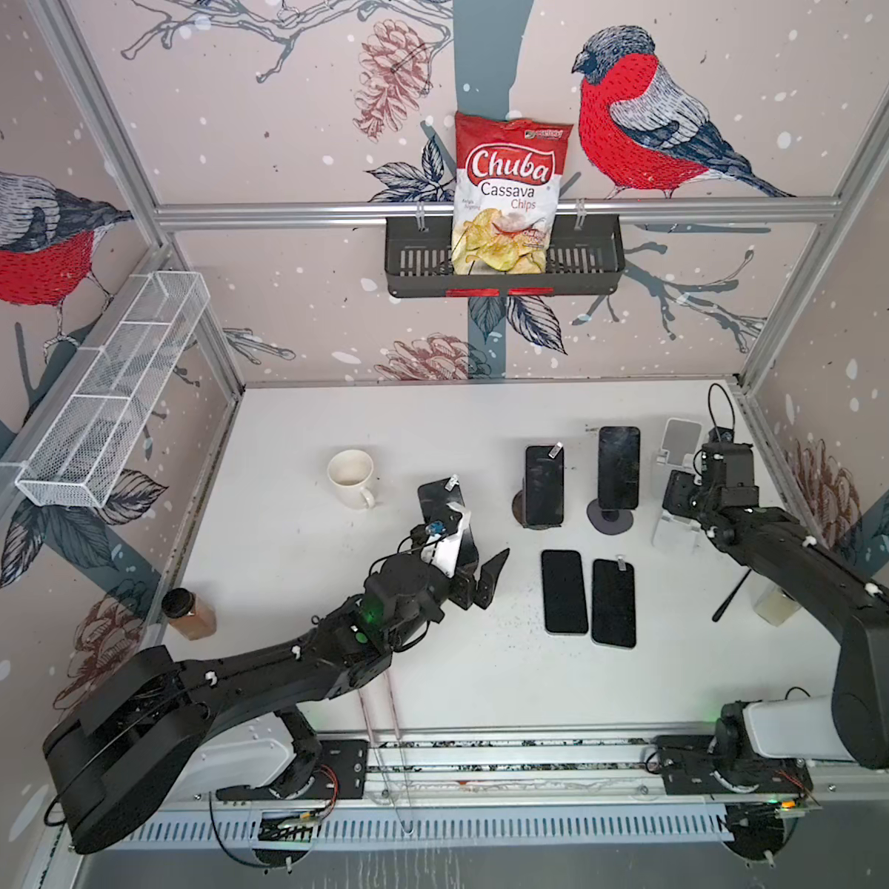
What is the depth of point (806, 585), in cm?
54.4
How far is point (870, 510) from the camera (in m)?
0.903
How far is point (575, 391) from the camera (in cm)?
125.4
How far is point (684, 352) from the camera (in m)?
1.230
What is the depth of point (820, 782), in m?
0.733
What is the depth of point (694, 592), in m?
0.909
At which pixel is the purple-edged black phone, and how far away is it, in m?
(544, 475), 0.957 m
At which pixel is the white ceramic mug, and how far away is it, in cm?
(350, 470), 100.2 cm
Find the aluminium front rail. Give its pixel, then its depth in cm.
(619, 771), 75.6 cm
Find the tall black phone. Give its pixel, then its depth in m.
(618, 476), 0.943 m
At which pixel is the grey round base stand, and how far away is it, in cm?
(612, 521), 100.4 cm
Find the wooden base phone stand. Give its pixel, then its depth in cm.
(516, 503), 102.1 cm
